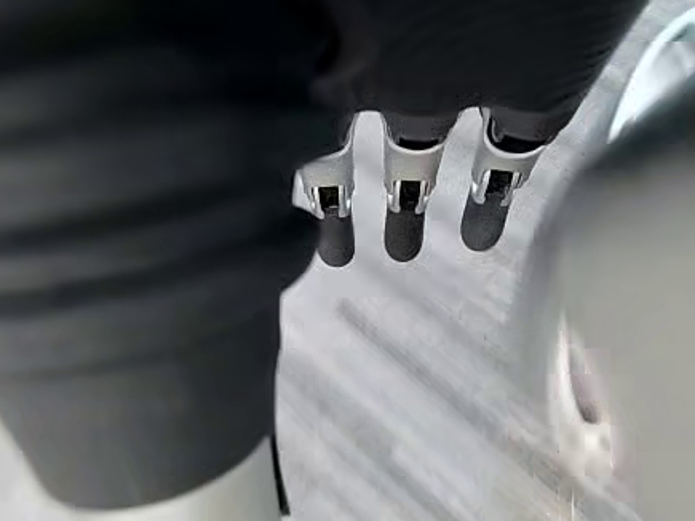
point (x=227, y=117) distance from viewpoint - 51 mm
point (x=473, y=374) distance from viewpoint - 544 mm
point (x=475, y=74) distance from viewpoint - 80 mm
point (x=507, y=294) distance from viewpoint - 536 mm
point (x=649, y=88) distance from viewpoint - 495 mm
